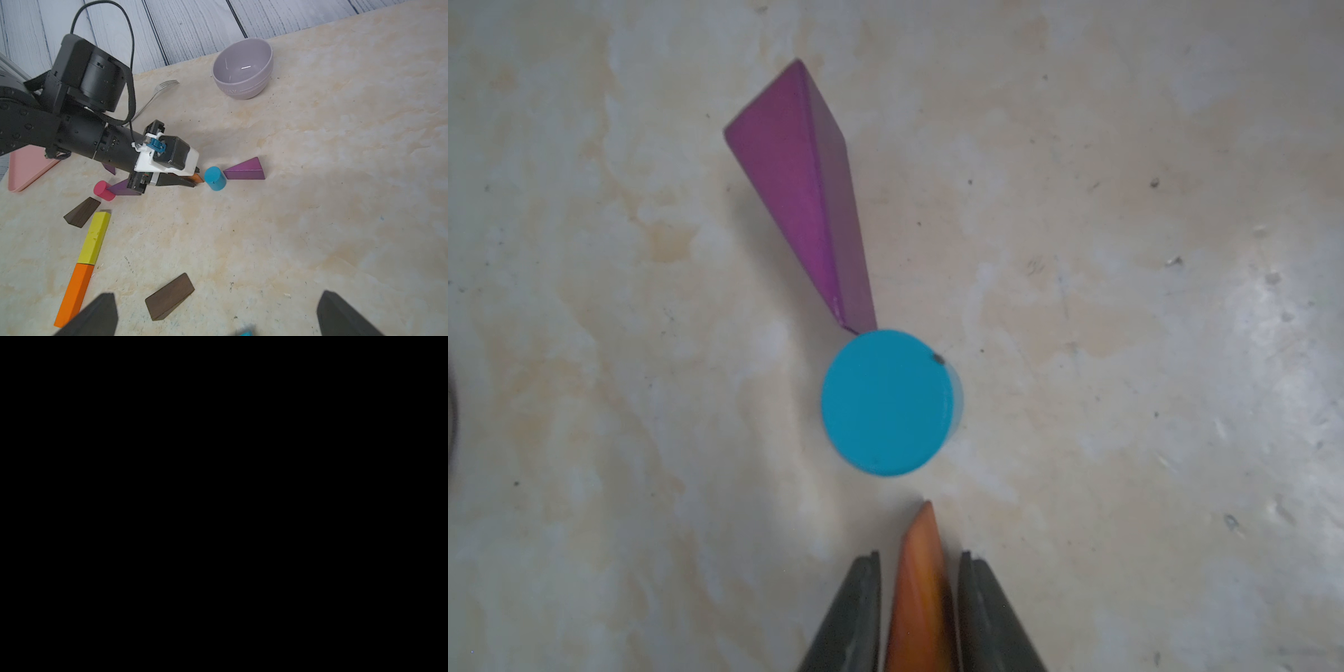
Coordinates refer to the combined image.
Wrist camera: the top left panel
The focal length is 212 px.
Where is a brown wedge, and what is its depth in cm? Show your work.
Pixel: (169, 296)
Edge pixels: (162, 287), (176, 307)
Span in the image = √((176 − 162)² + (307 − 287)²) = 24 px
Physical span ≈ 3.2 cm
Distance = focal length × physical span / span in the image = 212 × 3.2 / 24 = 28.3 cm
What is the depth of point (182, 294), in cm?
29.3
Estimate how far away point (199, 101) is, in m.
0.468
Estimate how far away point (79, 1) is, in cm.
51.2
